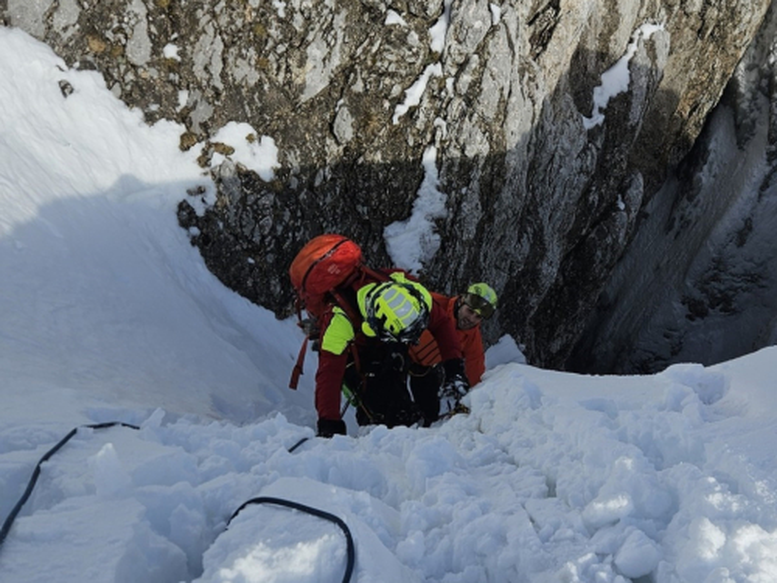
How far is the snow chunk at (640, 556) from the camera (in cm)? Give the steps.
Edge pixels: (650, 538), (624, 575)
Actual size ≈ 16.8 cm
Size in the image = √((650 − 624)² + (575 − 538)²) = 45 px
Focal length ≈ 650 px
Depth = focal length × actual size ÷ size in the image = 650 × 16.8 ÷ 45 = 242.7 cm
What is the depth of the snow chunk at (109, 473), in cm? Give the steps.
Edge pixels: (101, 447), (124, 492)
Actual size ≈ 21.6 cm
Size in the image = √((124 − 101)² + (492 − 447)²) = 51 px
Depth = focal length × actual size ÷ size in the image = 650 × 21.6 ÷ 51 = 275.3 cm
